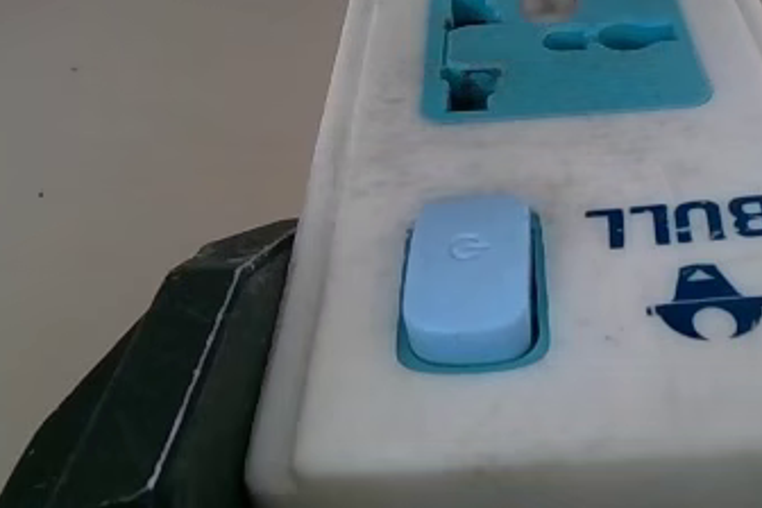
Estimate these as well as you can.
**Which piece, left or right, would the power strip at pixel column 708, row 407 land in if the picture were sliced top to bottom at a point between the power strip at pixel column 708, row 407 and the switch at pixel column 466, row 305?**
Right

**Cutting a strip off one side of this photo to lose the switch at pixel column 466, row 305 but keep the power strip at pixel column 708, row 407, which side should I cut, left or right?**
Left

